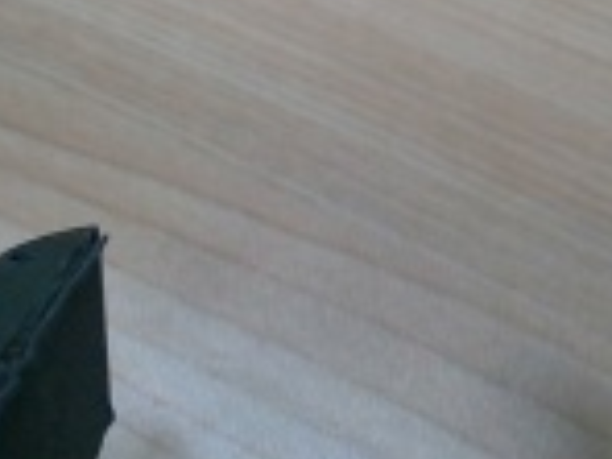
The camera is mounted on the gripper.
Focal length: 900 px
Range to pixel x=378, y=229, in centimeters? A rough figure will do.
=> 13
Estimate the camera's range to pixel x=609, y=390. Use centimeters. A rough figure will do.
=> 12
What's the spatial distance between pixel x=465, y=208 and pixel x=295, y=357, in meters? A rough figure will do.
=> 0.03
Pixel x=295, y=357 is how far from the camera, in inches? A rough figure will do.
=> 5
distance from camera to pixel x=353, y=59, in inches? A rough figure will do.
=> 6
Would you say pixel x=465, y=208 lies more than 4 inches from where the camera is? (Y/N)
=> Y
